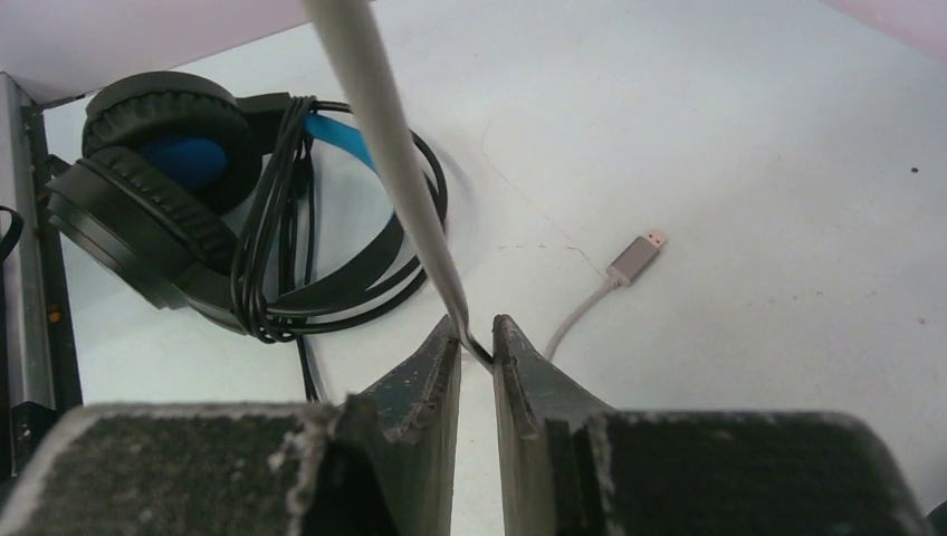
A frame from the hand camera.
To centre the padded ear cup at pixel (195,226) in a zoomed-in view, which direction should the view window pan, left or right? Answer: Left.
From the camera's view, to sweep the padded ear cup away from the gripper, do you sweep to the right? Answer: No.
